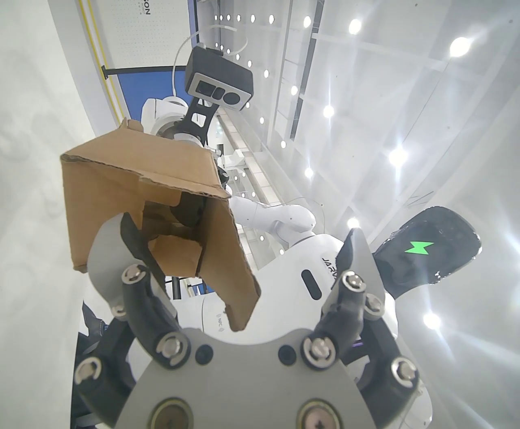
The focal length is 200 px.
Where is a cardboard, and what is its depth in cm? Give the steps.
Location: (134, 172)
Edges: (63, 178), (240, 247)
Apparent size = sqrt((240 - 63)**2 + (247 - 178)**2) = 190 px
True size ~ 10.1 cm
Distance from the camera = focal length * true size / apparent size = 200 * 10.1 / 190 = 10.6 cm
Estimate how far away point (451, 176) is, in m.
3.077
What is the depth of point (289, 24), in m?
4.411
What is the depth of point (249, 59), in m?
5.970
